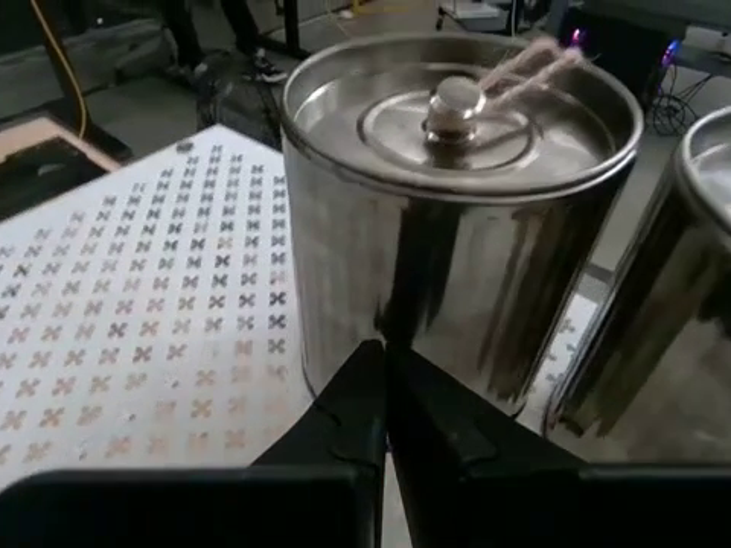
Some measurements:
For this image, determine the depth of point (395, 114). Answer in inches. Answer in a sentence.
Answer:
Judging by eye, point (395, 114) is 4 inches from the camera.
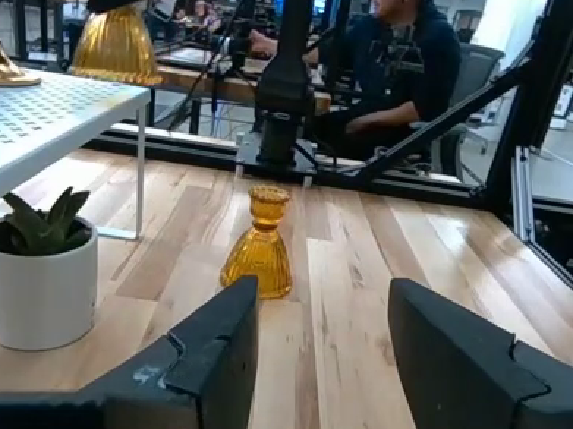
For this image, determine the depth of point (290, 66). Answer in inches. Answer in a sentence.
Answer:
Judging by eye, point (290, 66) is 27 inches from the camera.
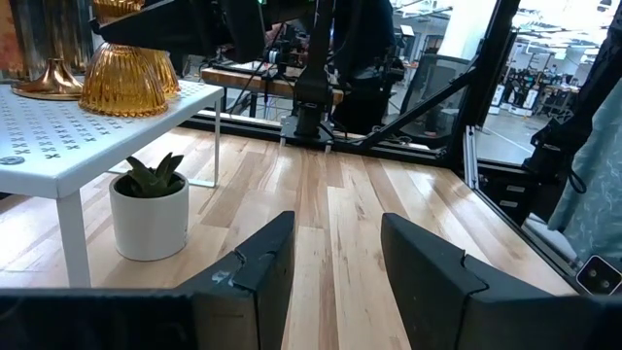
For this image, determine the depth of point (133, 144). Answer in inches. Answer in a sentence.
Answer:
Judging by eye, point (133, 144) is 9 inches from the camera.
